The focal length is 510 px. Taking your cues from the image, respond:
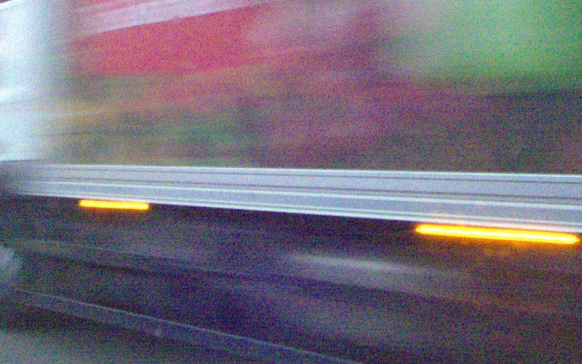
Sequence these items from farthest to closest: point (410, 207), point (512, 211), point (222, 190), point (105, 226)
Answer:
point (105, 226)
point (222, 190)
point (410, 207)
point (512, 211)

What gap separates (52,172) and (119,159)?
0.80 meters

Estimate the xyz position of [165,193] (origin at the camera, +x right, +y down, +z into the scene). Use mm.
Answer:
(-799, 70, 3220)

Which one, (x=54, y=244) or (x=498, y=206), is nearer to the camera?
(x=498, y=206)

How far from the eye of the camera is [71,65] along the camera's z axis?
386 centimetres

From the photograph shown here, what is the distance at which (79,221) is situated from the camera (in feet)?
12.3

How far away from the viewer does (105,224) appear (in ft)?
11.6

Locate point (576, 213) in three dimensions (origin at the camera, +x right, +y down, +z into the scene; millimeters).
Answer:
(1132, 114, 2215)

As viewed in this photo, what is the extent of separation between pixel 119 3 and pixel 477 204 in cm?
254

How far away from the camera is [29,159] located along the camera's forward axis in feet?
13.5

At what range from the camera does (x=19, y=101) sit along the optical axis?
4120mm

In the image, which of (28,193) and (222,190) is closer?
(222,190)

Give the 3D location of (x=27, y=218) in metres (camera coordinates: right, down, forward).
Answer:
(-2.30, 0.31, 4.30)

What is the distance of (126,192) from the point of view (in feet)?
11.0

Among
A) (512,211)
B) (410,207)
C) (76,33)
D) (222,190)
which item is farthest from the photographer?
(76,33)

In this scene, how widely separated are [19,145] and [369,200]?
10.2 ft

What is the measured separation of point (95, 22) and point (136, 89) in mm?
785

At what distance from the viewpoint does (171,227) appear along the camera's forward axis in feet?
11.9

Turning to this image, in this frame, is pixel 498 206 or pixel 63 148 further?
pixel 63 148

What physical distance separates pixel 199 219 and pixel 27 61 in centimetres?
223

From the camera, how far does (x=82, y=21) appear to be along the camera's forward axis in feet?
12.4

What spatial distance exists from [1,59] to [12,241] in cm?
158

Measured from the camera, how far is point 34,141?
4078mm
